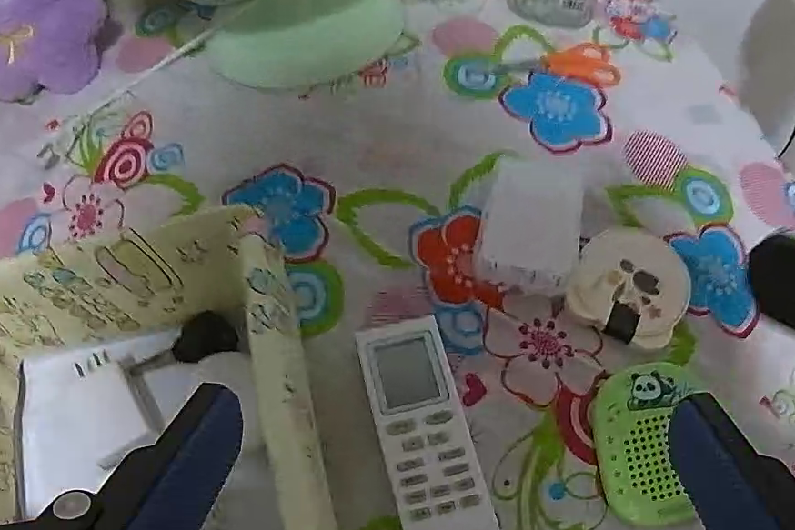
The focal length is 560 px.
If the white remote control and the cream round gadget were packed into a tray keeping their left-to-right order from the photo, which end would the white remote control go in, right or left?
left
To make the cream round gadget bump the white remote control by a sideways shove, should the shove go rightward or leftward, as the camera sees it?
leftward
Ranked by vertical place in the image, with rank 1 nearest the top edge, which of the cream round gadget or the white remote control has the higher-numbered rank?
the white remote control
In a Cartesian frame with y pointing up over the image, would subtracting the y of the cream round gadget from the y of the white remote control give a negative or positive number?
negative
